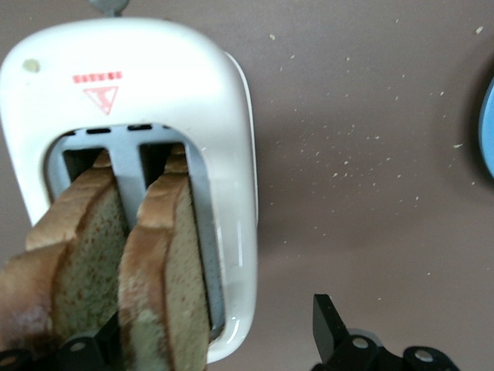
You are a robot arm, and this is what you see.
Q: Is the slice located at x=59, y=287 within a radius of 0.1 meters around the gripper fingertips?
a. No b. Yes
A: b.
